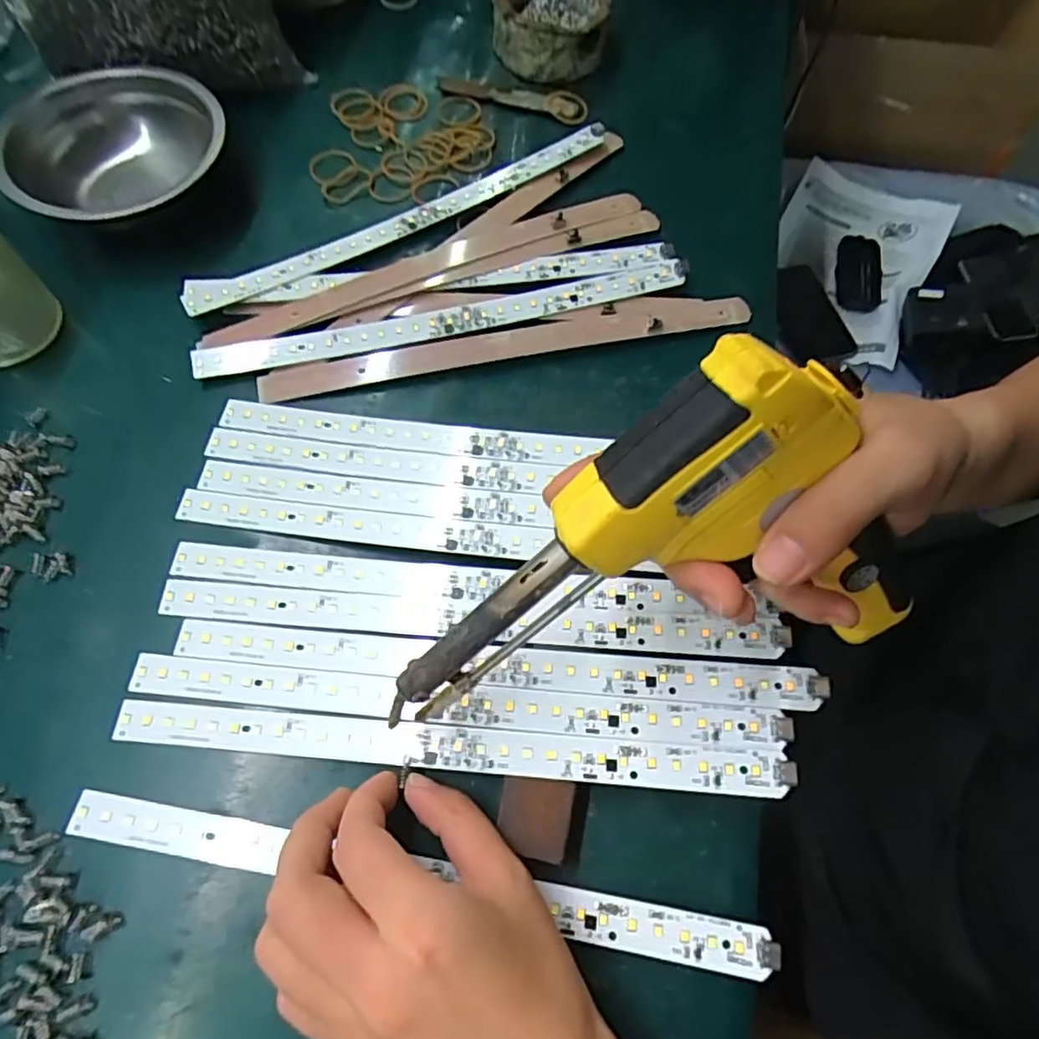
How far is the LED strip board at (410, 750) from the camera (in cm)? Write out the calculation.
Opposite edges: (117, 720), (794, 780)
Real span ≈ 28.6 cm
Apparent span = √((794 − 117)² + (780 − 720)²) = 680 px
Focal length ≈ 630 px
Depth = focal length × real span ÷ apparent span = 630 × 28.6 ÷ 680 = 26.5 cm
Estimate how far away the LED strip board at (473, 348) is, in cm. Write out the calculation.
Opposite edges: (258, 385), (744, 304)
Real span ≈ 28.3 cm
Apparent span = √((744 − 258)² + (385 − 304)²) = 493 px
Depth = focal length × real span ÷ apparent span = 630 × 28.3 ÷ 493 = 36.2 cm
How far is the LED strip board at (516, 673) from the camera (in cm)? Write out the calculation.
Opposite edges: (178, 640), (829, 693)
Real span ≈ 28.8 cm
Apparent span = √((829 − 178)² + (693 − 640)²) = 653 px
Depth = focal length × real span ÷ apparent span = 630 × 28.8 ÷ 653 = 27.8 cm
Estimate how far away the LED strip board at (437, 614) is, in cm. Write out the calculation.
Opposite edges: (160, 598), (790, 641)
Real span ≈ 28.8 cm
Apparent span = √((790 − 160)² + (641 − 598)²) = 631 px
Depth = focal length × real span ÷ apparent span = 630 × 28.8 ÷ 631 = 28.8 cm
